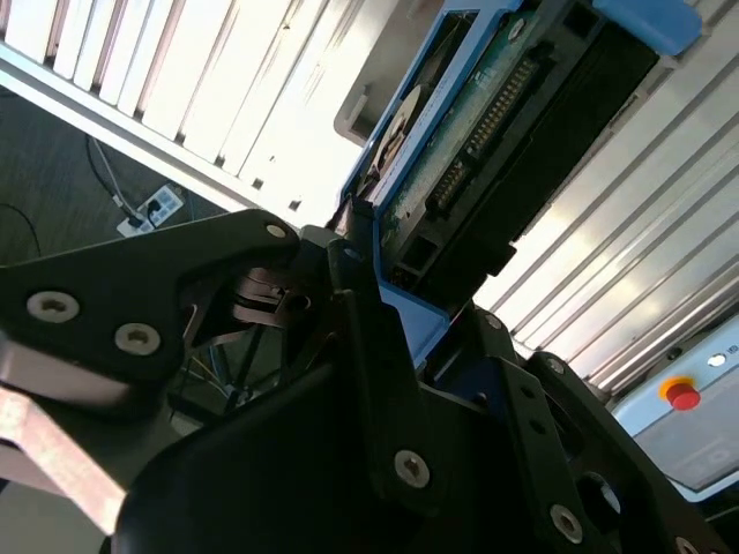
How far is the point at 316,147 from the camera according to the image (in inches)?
16.46

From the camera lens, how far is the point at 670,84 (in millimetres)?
376

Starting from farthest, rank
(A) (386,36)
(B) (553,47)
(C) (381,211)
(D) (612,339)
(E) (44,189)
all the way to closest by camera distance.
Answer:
1. (E) (44,189)
2. (D) (612,339)
3. (A) (386,36)
4. (C) (381,211)
5. (B) (553,47)

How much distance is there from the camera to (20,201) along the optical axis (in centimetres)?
137.5

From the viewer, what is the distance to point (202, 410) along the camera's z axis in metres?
1.55

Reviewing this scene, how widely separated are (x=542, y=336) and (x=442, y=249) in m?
0.44

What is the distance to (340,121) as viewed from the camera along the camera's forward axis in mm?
400

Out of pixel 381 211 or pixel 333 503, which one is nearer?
pixel 333 503

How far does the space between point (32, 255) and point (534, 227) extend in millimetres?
1619

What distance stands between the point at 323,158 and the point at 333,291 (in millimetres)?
339

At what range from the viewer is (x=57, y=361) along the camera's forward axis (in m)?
0.06

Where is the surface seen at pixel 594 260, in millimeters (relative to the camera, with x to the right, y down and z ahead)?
(231, -13, 465)

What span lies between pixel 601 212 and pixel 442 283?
0.37 m

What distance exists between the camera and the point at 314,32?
1.211 ft

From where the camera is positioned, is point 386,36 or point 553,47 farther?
point 386,36

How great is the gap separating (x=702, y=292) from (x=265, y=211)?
52.4 cm

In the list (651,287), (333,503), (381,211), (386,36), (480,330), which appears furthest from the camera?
(651,287)

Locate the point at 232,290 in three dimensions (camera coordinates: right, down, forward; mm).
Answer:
(-32, 4, 108)

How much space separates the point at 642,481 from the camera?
0.10 m

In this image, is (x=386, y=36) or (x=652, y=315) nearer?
(x=386, y=36)

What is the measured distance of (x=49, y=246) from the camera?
1.45 metres

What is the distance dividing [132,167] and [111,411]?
1435mm

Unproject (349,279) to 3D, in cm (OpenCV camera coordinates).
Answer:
(-0.4, 0.2, 10.9)
